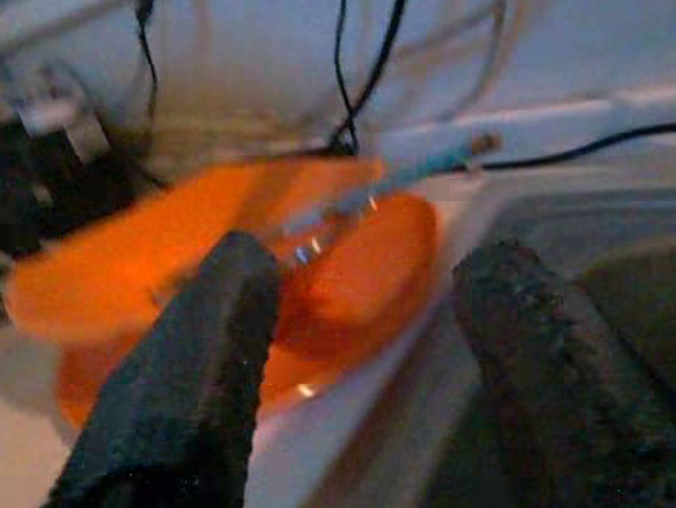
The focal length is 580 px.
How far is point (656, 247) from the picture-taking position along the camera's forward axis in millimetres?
271

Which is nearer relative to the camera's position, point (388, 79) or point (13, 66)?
point (388, 79)

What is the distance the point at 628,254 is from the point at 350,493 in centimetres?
17.3

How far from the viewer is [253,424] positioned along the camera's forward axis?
0.075 m

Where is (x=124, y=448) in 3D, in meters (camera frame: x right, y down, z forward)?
(-0.022, 0.020, 0.059)

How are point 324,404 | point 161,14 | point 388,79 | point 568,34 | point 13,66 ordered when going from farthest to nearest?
point 13,66, point 161,14, point 388,79, point 568,34, point 324,404

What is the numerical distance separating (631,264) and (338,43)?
0.245m

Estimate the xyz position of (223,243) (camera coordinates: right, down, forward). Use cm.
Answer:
(-1.9, -0.2, 9.7)

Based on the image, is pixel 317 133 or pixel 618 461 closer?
pixel 618 461

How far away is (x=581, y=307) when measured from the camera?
7.8 cm

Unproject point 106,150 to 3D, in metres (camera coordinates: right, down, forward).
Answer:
(-0.230, -0.102, 0.561)

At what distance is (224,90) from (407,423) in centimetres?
36.7

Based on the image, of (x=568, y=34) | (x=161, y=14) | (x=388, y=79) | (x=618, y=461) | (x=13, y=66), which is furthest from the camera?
(x=13, y=66)

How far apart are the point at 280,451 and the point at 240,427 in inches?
6.60

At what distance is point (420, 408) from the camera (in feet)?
0.732

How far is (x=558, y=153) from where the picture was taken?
0.367m

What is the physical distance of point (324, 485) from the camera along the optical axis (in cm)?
20.5

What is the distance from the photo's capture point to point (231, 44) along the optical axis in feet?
1.520

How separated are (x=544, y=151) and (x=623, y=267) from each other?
12.1 cm

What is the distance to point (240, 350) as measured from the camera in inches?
2.89

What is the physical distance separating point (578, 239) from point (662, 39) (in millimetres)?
128

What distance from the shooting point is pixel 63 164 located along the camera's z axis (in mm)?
533

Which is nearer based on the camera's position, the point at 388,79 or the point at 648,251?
the point at 648,251
